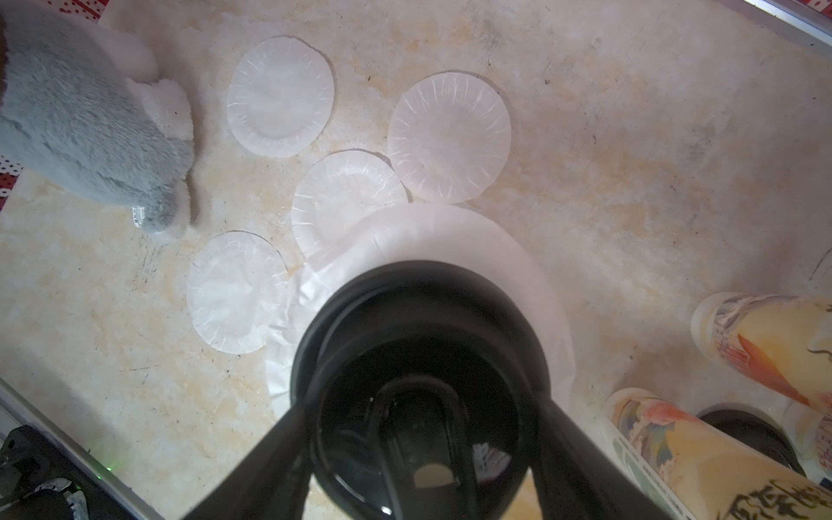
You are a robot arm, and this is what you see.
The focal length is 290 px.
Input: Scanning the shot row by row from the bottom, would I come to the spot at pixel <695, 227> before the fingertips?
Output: No.
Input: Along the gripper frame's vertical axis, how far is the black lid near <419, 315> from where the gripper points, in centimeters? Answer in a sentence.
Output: The up/down offset of the black lid near <419, 315> from the tool axis, in the gripper frame, is 3.4 cm up.
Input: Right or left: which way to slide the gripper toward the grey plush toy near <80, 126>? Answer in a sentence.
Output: To line up with the grey plush toy near <80, 126>, the gripper must shift left.
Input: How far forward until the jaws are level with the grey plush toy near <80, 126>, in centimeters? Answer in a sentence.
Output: In the gripper's forward direction, the gap from the tips to the grey plush toy near <80, 126> measures 18.2 cm.
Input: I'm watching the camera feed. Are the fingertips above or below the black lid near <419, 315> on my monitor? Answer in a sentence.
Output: The fingertips appear below the black lid near <419, 315> in the photo.
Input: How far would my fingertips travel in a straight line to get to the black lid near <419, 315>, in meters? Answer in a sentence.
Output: The distance separating the black lid near <419, 315> from the fingertips is 0.035 m.
